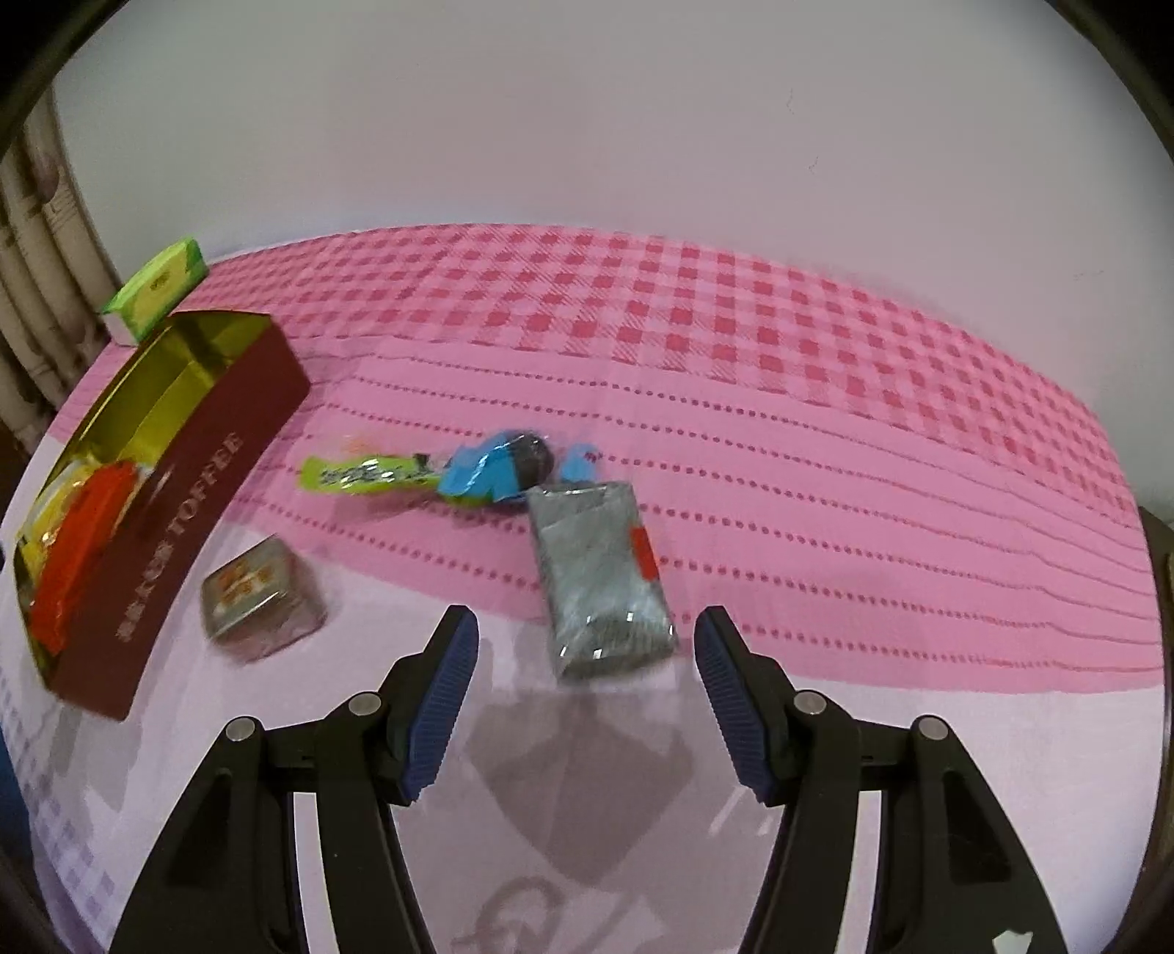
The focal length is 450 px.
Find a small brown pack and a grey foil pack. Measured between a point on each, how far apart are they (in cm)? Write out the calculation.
Small brown pack: at (261, 595), depth ≈ 12.9 cm
Grey foil pack: at (599, 573), depth ≈ 13.1 cm
Offset across the image ≈ 12.2 cm
Depth offset = 13.1 - 12.9 = 0.2 cm
Distance = sqrt(offset across the image^2 + depth offset^2) = sqrt(12.2^2 + 0.2^2) = 12.2 cm
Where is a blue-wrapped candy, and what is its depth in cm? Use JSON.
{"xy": [500, 463], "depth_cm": 15.4}
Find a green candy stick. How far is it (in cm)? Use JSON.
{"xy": [367, 470], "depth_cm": 15.6}
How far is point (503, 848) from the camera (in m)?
0.109
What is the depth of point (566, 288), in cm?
25.2
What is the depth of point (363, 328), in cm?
24.3
